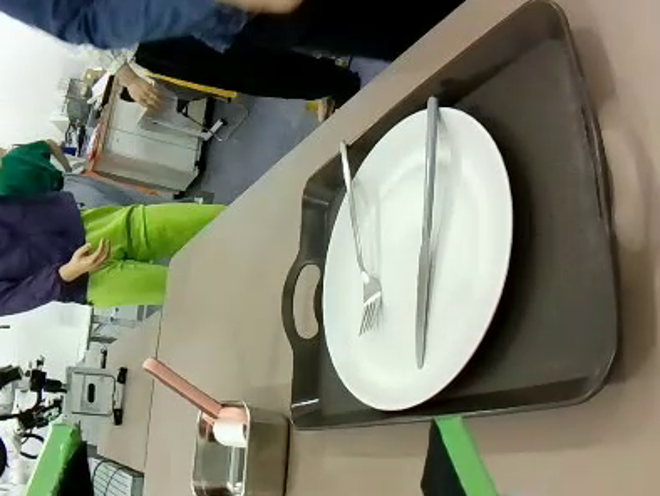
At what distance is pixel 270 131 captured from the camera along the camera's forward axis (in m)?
3.140

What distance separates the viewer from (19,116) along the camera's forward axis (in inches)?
190.14

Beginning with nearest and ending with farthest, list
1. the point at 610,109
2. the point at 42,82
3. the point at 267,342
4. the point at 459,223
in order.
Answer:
the point at 610,109, the point at 459,223, the point at 267,342, the point at 42,82

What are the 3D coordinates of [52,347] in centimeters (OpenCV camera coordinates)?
(-221.0, 79.1, 446.7)

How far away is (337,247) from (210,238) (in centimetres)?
52.4

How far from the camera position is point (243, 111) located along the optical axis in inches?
142.30

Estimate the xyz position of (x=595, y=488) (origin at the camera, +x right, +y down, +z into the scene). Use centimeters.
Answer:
(16.3, 14.1, 32.4)

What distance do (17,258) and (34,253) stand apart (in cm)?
6.2

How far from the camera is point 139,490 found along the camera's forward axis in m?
2.005

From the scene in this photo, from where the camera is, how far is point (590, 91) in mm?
393

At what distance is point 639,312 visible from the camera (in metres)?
0.330

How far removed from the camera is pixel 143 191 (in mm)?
3804

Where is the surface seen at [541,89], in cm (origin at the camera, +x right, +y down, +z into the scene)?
(16.2, -12.0, 43.2)

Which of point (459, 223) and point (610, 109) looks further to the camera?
point (459, 223)

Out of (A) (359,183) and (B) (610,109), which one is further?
(A) (359,183)

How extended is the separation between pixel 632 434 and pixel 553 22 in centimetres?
29.0

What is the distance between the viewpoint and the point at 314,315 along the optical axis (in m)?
0.679

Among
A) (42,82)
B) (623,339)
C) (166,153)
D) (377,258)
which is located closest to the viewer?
(623,339)

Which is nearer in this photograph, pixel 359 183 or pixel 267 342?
pixel 359 183

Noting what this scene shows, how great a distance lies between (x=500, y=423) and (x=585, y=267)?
126 mm

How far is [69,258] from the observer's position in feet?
6.443

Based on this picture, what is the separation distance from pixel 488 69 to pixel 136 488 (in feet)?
6.611

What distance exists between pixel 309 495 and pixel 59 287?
5.359 ft
